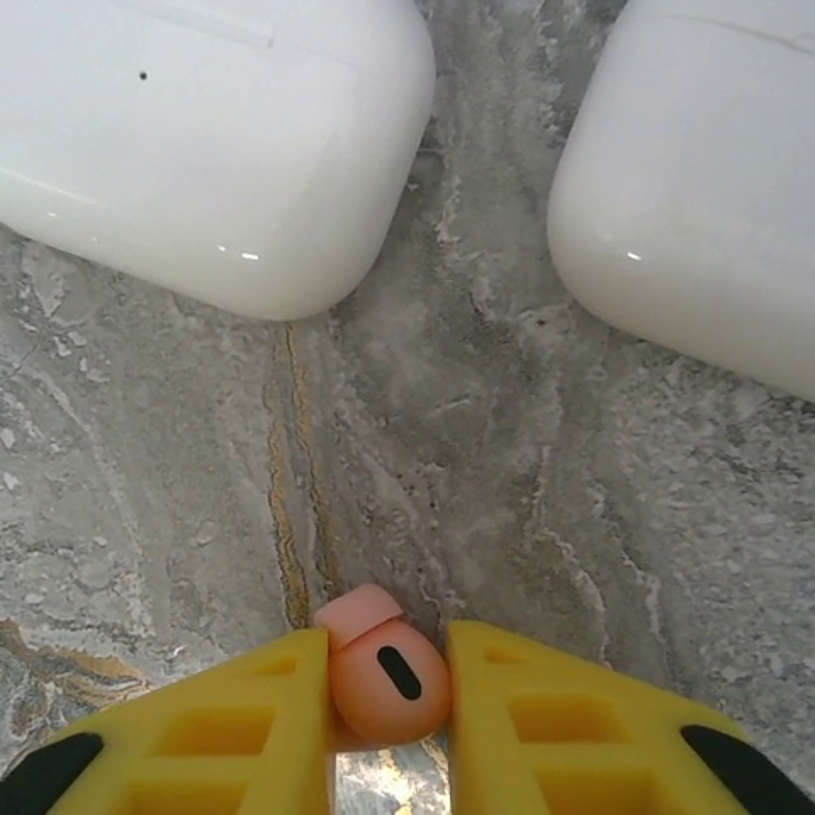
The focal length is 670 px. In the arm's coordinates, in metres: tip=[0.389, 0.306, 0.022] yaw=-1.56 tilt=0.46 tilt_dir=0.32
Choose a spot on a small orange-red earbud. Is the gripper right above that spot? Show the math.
Small orange-red earbud: pixel (391, 680)
Going straight down, the gripper lands at: (390, 658)
Gap right in the image ≈ 0.002 m
Gap up in the image ≈ 0.002 m
Image right, in the arm's axes = (cos(yaw), sin(yaw)) = (cos(-1.56), sin(-1.56)) = (0.011, -1.000)
Image up, in the arm's axes = (-sin(yaw), cos(yaw)) = (1.000, 0.011)
Move = gap right * image right + gap up * image up = 0.002 * (0.011, -1.000) + 0.002 * (1.000, 0.011) = (0.002, -0.002) m
Target = tip + move = (0.389, 0.306) + (0.002, -0.002) = (0.391, 0.304) m
Length of the move = sqrt(0.002^2 + (-0.002)^2) = 0.003 m
Lined up (within 0.02 m)? 0.003 < 0.02, so yes
